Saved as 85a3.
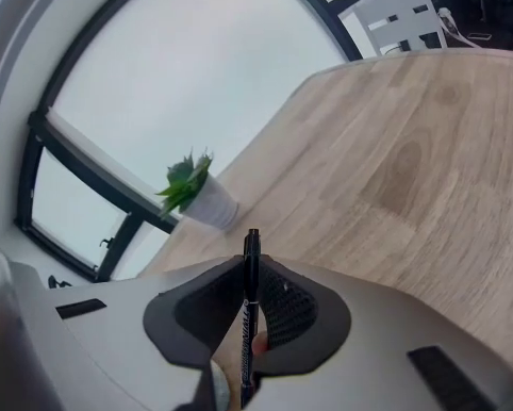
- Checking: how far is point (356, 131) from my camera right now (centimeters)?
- 21.8 centimetres
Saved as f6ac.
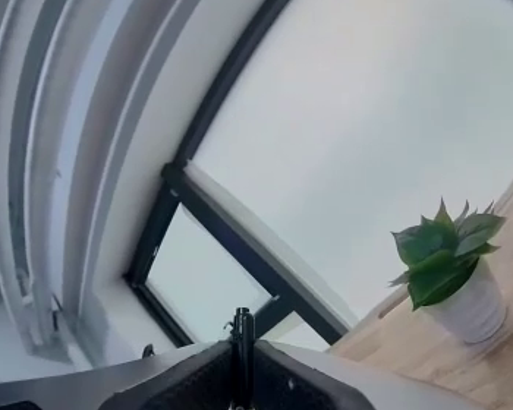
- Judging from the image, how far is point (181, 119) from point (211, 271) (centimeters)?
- 77.7 centimetres
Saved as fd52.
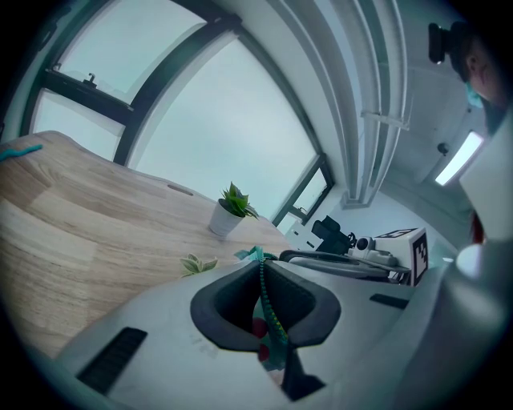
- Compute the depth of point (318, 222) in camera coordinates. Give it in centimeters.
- 167.7 centimetres
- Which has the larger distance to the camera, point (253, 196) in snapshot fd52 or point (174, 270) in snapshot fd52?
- point (253, 196) in snapshot fd52
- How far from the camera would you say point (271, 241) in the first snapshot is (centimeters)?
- 24.1 centimetres
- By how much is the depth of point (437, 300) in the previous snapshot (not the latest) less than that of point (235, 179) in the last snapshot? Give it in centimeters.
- 85.5 centimetres
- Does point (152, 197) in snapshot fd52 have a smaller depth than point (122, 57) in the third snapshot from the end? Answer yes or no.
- yes
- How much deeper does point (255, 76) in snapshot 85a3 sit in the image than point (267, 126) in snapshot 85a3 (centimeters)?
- 21.3 centimetres
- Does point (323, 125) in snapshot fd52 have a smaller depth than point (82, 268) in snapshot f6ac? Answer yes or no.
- yes
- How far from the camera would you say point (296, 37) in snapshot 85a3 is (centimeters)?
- 63.6 centimetres
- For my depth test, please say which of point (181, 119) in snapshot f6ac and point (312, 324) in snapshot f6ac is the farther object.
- point (181, 119) in snapshot f6ac
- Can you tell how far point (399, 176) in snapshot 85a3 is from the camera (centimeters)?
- 14.4 centimetres
